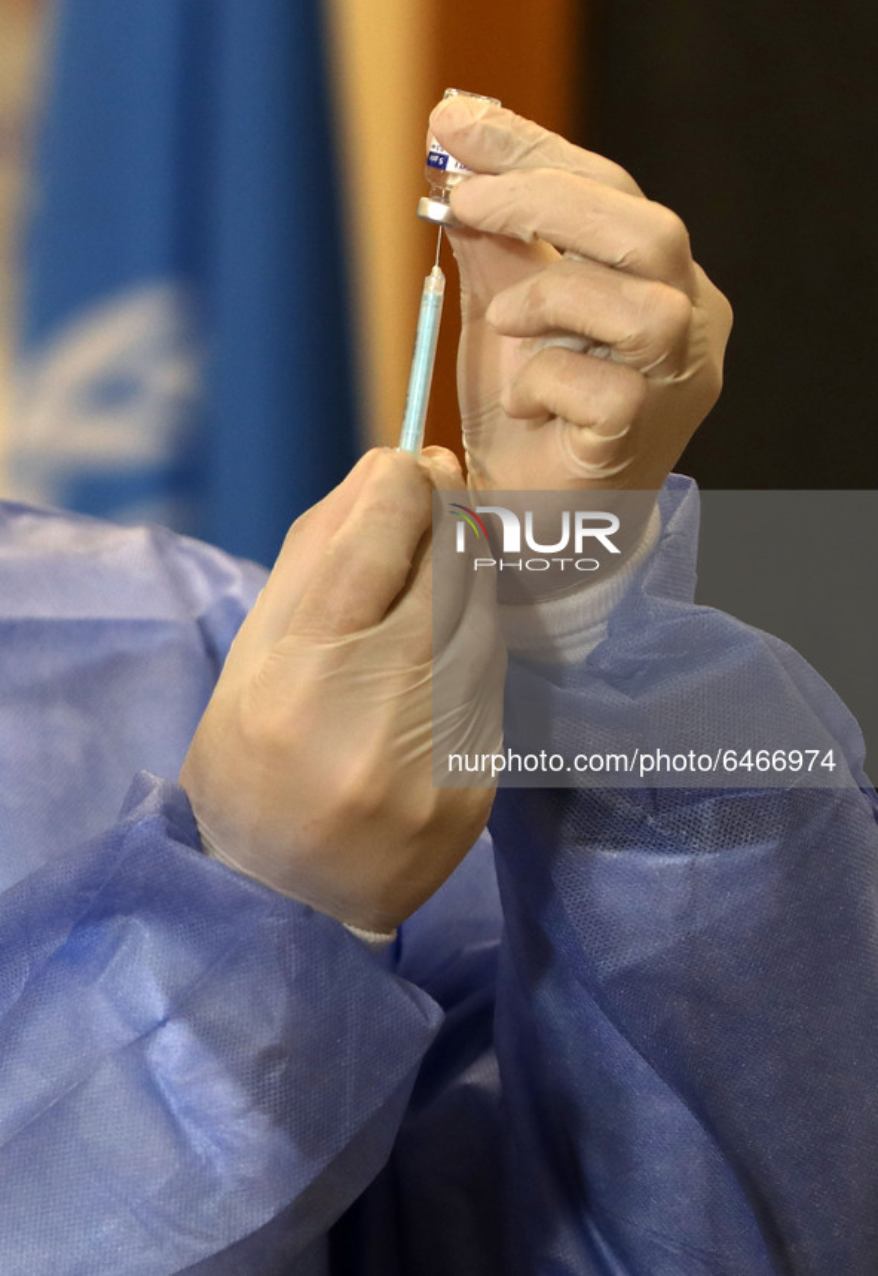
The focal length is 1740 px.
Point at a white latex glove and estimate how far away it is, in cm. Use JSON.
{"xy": [354, 707], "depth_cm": 47.5}
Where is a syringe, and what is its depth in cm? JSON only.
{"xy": [424, 357], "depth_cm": 51.1}
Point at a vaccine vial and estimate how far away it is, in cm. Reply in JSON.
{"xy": [444, 173], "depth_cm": 50.6}
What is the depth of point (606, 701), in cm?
50.9
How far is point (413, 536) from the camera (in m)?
0.48
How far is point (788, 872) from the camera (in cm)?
49.9
